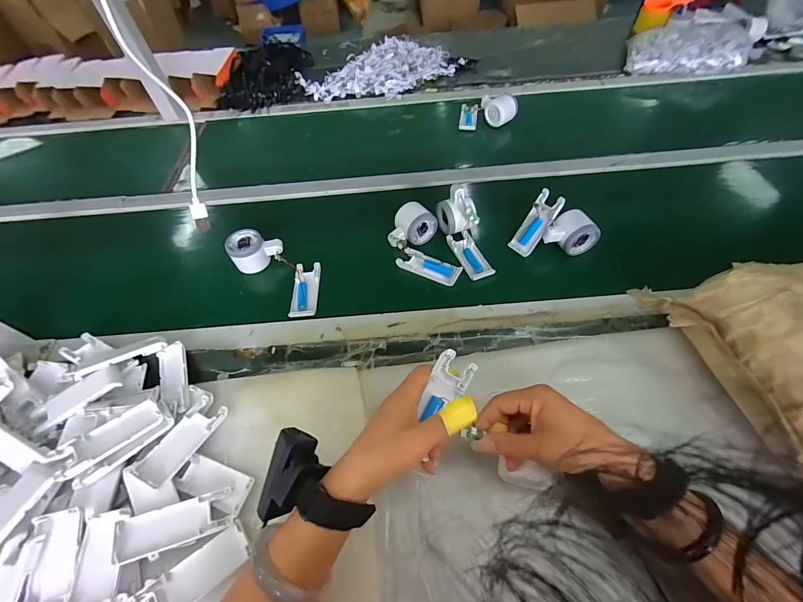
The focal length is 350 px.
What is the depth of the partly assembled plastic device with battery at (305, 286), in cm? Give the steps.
Endpoints: (230, 235), (315, 313)
Physical size ≈ 19.3 cm
Size in the image = √((315 − 230)² + (313 − 235)²) = 115 px
Distance = focal length × physical size / size in the image = 350 × 19.3 / 115 = 58.7 cm
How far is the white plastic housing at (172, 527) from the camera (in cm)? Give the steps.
Endpoints: (113, 555), (232, 518)
Physical size ≈ 12.9 cm
Size in the image = √((232 − 113)² + (555 − 518)²) = 125 px
Distance = focal length × physical size / size in the image = 350 × 12.9 / 125 = 36.1 cm
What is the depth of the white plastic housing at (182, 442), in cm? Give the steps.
Endpoints: (141, 480), (225, 406)
Physical size ≈ 13.1 cm
Size in the image = √((225 − 141)² + (480 − 406)²) = 112 px
Distance = focal length × physical size / size in the image = 350 × 13.1 / 112 = 40.9 cm
